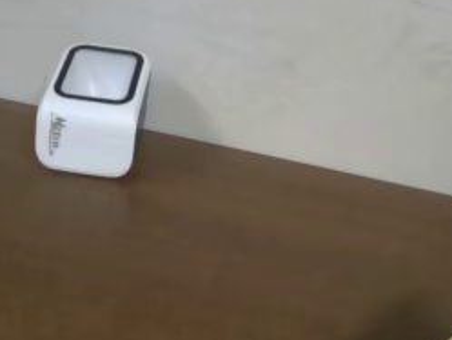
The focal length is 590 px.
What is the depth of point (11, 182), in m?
0.52
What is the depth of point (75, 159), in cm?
53.9
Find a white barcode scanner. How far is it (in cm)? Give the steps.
Location: (89, 117)
Edge pixels: (43, 102), (141, 117)
Size in the image = √((141 - 43)² + (117 - 102)²) = 99 px
Actual size ≈ 8.9 cm
Depth = focal length · actual size / size in the image = 590 · 8.9 / 99 = 53.0 cm
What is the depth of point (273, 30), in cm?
57.9
